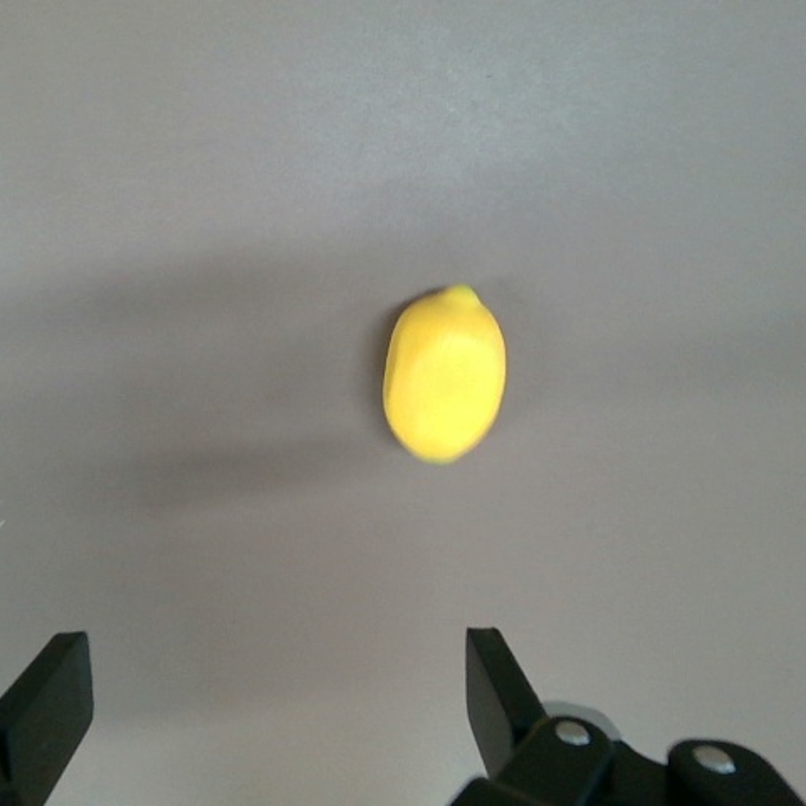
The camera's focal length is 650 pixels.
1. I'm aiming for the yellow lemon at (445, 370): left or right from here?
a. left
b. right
b. right
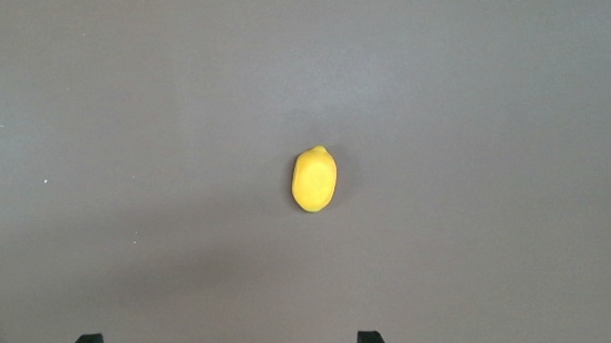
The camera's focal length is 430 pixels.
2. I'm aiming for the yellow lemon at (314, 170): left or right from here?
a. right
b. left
a. right
